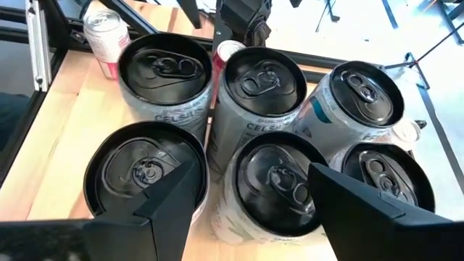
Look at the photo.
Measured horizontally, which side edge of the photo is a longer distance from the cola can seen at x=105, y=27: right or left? Right
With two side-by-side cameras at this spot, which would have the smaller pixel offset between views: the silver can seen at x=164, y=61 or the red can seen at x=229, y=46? The red can
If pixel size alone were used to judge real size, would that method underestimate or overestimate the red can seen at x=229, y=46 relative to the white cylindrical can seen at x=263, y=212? Underestimate
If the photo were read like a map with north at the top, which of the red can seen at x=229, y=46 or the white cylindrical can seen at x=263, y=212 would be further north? The red can
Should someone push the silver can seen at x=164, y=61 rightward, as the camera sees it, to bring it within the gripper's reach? Yes
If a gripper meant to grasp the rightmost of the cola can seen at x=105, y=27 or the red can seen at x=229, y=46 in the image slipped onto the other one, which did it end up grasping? The cola can
